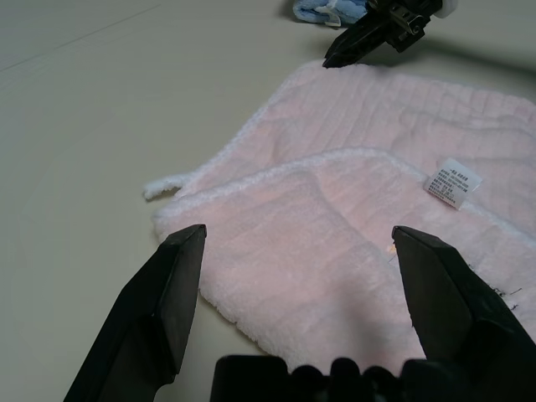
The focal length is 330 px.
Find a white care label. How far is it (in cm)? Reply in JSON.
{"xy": [452, 182], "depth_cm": 22.9}
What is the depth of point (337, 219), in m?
0.222
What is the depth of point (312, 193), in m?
0.233
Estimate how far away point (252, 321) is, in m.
0.177
